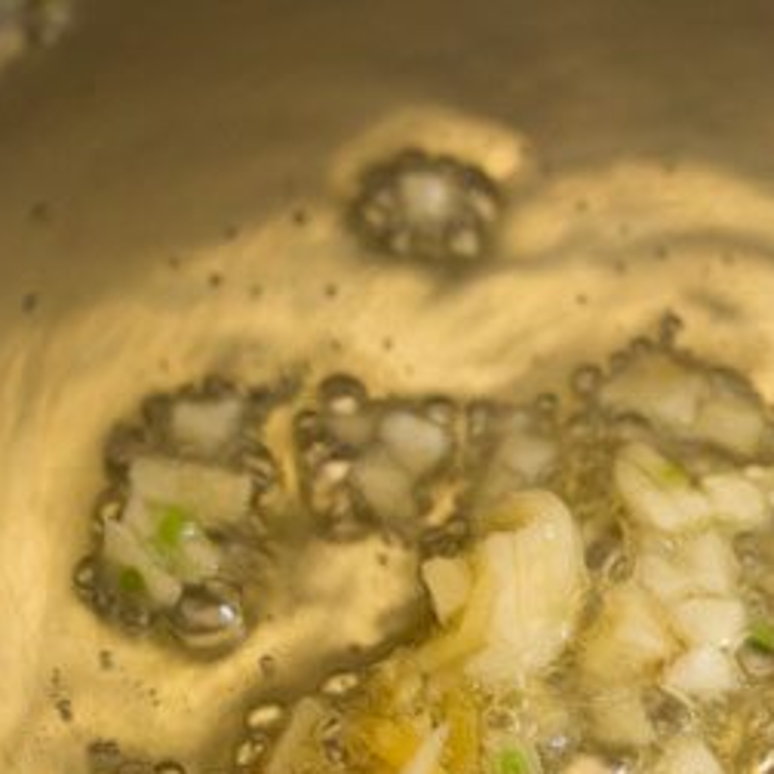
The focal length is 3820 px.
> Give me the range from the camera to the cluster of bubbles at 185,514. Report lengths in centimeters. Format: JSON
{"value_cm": 31.0}
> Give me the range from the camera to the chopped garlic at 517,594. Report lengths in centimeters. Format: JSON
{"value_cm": 30.1}
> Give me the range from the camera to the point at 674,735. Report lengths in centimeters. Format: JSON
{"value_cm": 30.0}
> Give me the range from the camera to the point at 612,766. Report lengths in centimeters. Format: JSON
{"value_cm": 29.9}
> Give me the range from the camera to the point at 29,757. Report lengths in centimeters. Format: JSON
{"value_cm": 30.1}
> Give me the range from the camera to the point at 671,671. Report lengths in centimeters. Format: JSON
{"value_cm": 30.2}
